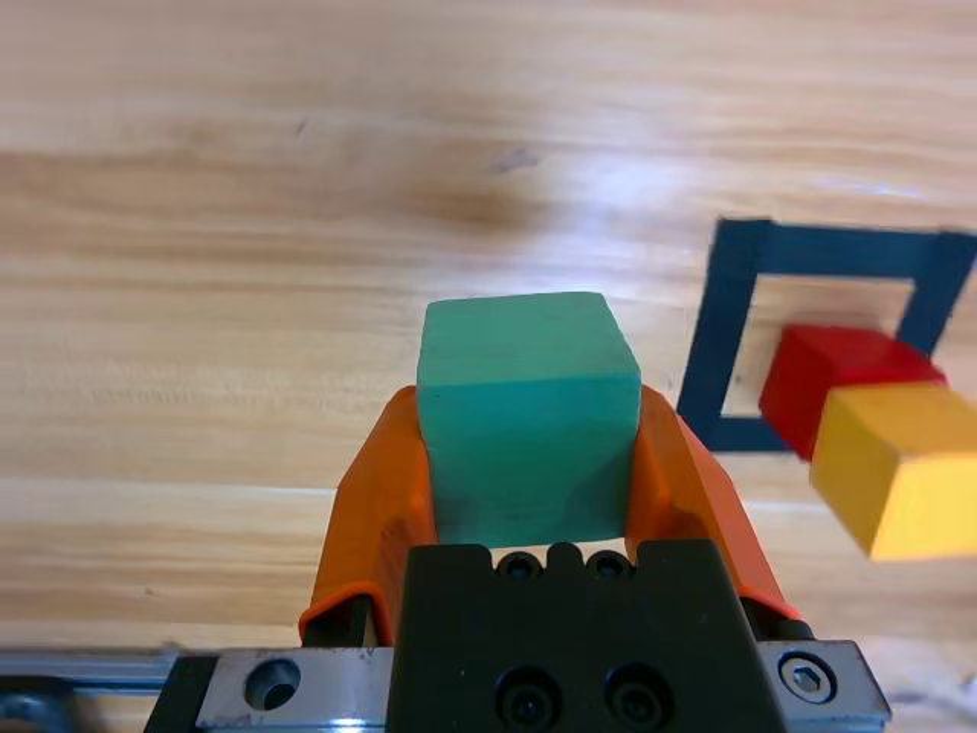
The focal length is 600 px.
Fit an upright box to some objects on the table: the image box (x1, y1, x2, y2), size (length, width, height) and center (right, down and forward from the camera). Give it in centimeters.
red cube: [759, 324, 946, 461], [5.5, 2.9, 3.9], [12.6, 0.1, 22.4] cm

